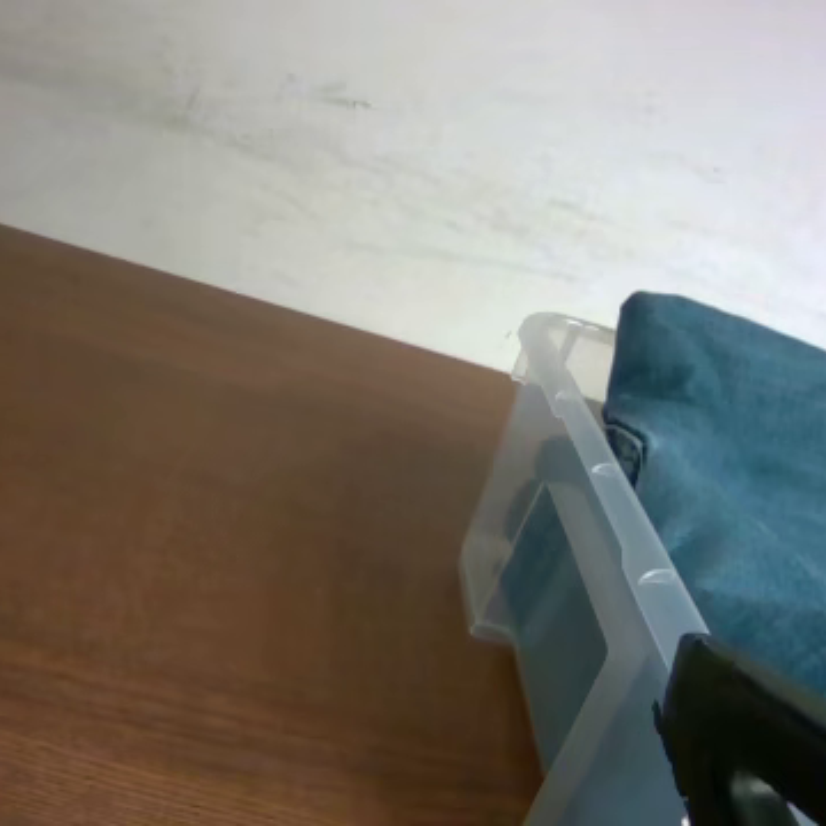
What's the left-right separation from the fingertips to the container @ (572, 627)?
About 10.3 cm right.

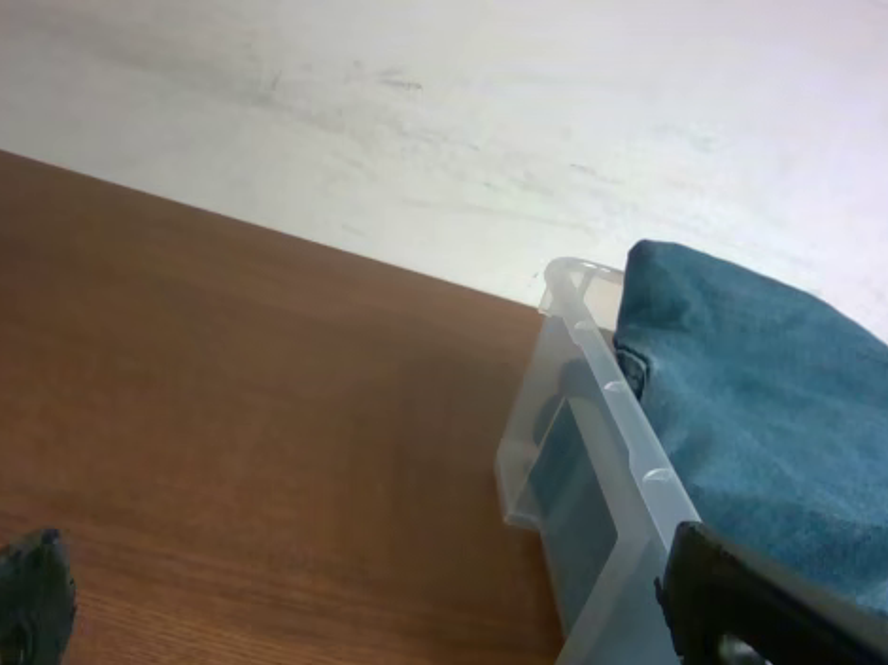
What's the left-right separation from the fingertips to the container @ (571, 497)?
About 10.1 cm right.

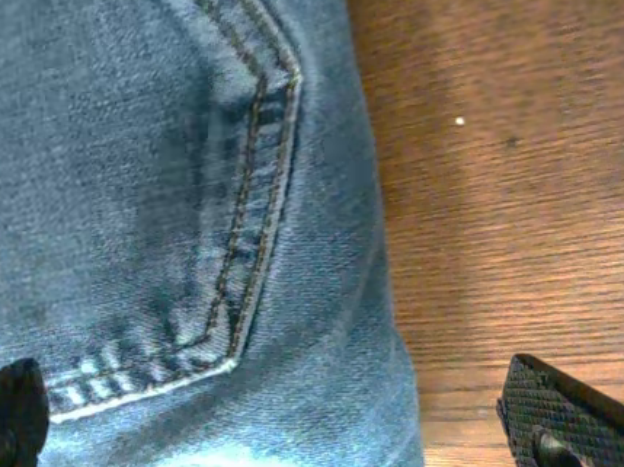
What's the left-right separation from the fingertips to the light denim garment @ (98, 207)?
About 4.0 cm left.

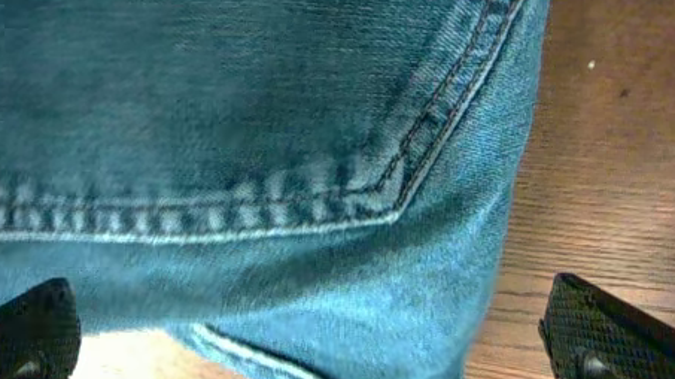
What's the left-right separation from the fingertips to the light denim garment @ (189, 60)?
About 2.9 cm left.

